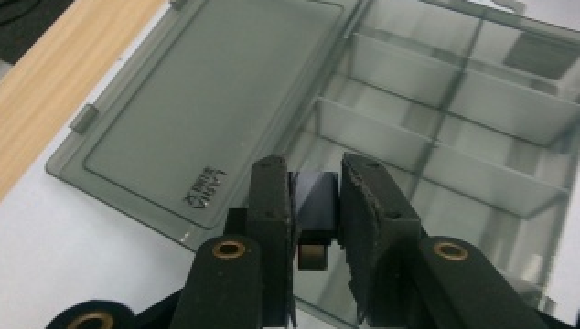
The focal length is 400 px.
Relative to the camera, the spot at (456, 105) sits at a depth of 241 millimetres.
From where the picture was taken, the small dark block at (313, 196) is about 96 millimetres away.
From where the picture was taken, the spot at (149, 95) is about 267 millimetres away.
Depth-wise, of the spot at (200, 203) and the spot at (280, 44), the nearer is the spot at (200, 203).
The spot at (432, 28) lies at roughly 249 millimetres from the camera.
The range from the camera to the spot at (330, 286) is 213 millimetres.
